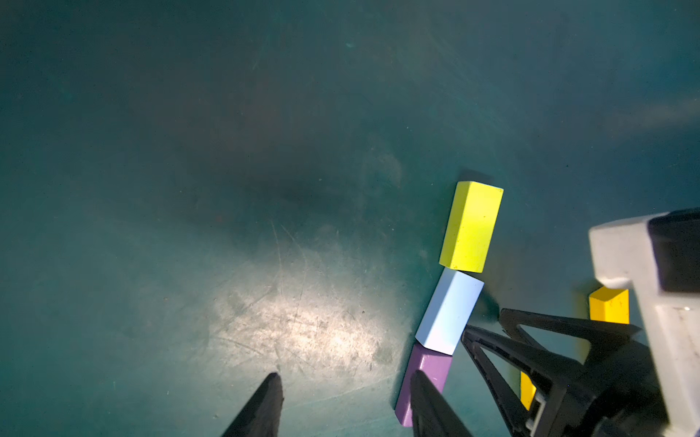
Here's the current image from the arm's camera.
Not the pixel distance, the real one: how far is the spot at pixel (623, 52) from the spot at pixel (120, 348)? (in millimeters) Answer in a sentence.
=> As the crow flies, the spot at pixel (623, 52) to the spot at pixel (120, 348) is 409 millimeters.
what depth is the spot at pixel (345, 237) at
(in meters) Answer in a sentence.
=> From the viewpoint of this photo, the spot at pixel (345, 237) is 0.167 meters away.
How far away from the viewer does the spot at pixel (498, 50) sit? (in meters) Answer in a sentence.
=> Measured from the camera, the spot at pixel (498, 50) is 0.168 meters away.
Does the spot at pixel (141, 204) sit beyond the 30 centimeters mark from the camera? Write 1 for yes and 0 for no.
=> 0
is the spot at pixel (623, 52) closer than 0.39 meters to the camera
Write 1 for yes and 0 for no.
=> 1
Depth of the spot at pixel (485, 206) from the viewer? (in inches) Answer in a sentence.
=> The spot at pixel (485, 206) appears at a camera distance of 6.8 inches.
